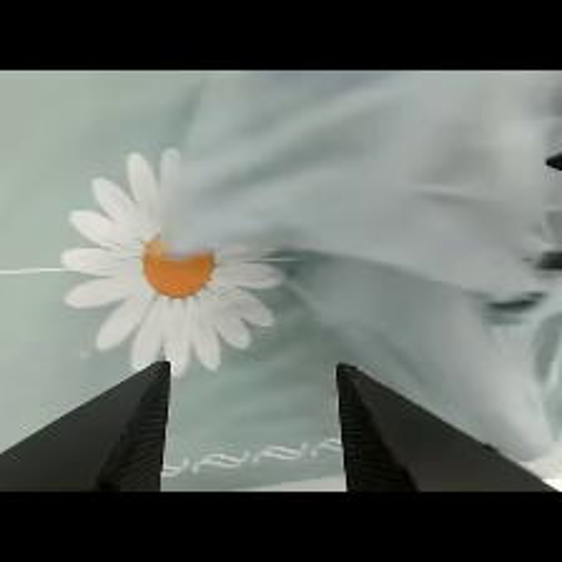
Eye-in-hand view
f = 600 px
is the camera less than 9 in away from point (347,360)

nope

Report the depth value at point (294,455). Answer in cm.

35.5 cm

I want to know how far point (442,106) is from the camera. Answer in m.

0.362 m

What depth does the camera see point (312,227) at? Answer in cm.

34.8 cm

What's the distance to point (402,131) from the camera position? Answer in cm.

35.8 cm

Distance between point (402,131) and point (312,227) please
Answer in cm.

8.0 cm

